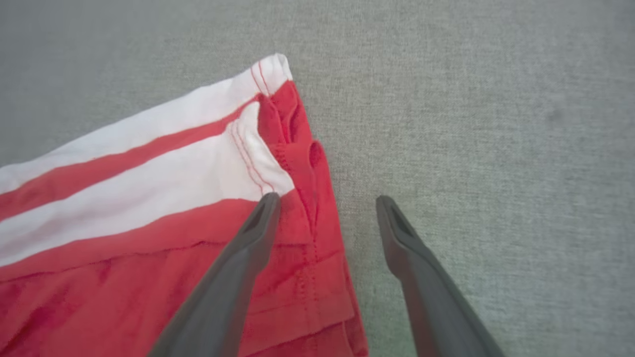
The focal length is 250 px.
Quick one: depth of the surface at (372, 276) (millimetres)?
About 105 millimetres
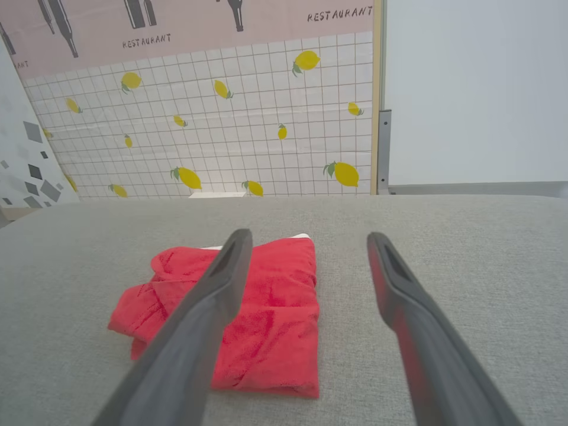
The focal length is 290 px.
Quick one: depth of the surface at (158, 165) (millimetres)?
About 1115 millimetres
